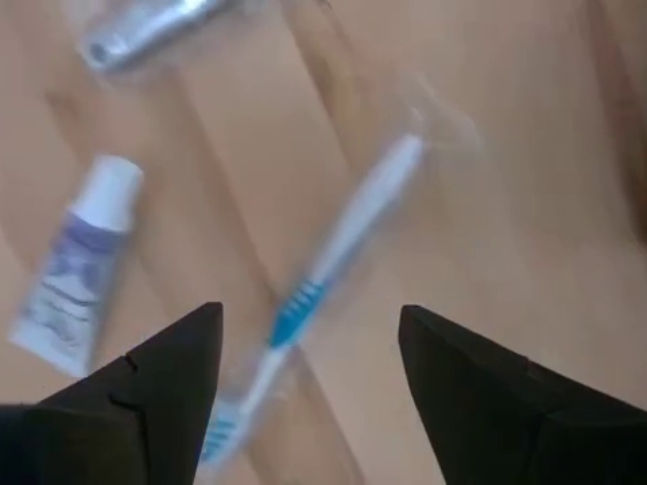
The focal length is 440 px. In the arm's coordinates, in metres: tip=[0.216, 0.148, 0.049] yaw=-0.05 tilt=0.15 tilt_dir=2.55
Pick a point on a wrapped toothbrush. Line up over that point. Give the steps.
Wrapped toothbrush: pixel (343, 249)
Spot straight below the gripper: (325, 256)
Error right in the image ≈ 0.006 m
Error up in the image ≈ 0.002 m
Image right, in the arm's axes = (cos(yaw), sin(yaw)) = (cos(-0.05), sin(-0.05)) = (0.999, -0.050)
Image up, in the arm's axes = (-sin(yaw), cos(yaw)) = (0.050, 0.999)
Move = error right * image right + error up * image up = 0.006 * (0.999, -0.050) + 0.002 * (0.050, 0.999) = (0.006, 0.002) m
Goal = tip + move = (0.216, 0.148) + (0.006, 0.002) = (0.222, 0.150) m
Distance to move = sqrt(0.006^2 + 0.002^2) = 0.006 m
Lined up to begin with (within 0.02 m)? 0.006 < 0.02, so yes
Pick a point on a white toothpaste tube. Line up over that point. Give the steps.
White toothpaste tube: pixel (81, 275)
Spot straight below the gripper: (325, 256)
Error right in the image ≈ -0.088 m
Error up in the image ≈ -0.007 m
Image right, in the arm's axes = (cos(yaw), sin(yaw)) = (cos(-0.05), sin(-0.05)) = (0.999, -0.050)
Image up, in the arm's axes = (-sin(yaw), cos(yaw)) = (0.050, 0.999)
Move = error right * image right + error up * image up = -0.088 * (0.999, -0.050) + (-0.007) * (0.050, 0.999) = (-0.088, -0.003) m
Goal = tip + move = (0.216, 0.148) + (-0.088, -0.003) = (0.128, 0.145) m
Distance to move = sqrt((-0.088)^2 + (-0.003)^2) = 0.088 m
Lined up to begin with (within 0.02 m)? 0.088 >= 0.02, so no
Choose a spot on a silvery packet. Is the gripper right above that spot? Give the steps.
Silvery packet: pixel (154, 27)
Spot straight below the gripper: (325, 256)
Error right in the image ≈ -0.059 m
Error up in the image ≈ 0.076 m
Image right, in the arm's axes = (cos(yaw), sin(yaw)) = (cos(-0.05), sin(-0.05)) = (0.999, -0.050)
Image up, in the arm's axes = (-sin(yaw), cos(yaw)) = (0.050, 0.999)
Move = error right * image right + error up * image up = -0.059 * (0.999, -0.050) + 0.076 * (0.050, 0.999) = (-0.055, 0.079) m
Goal = tip + move = (0.216, 0.148) + (-0.055, 0.079) = (0.161, 0.227) m
Distance to move = sqrt((-0.055)^2 + 0.079^2) = 0.096 m
Lined up (within 0.02 m)? 0.096 >= 0.02, so no
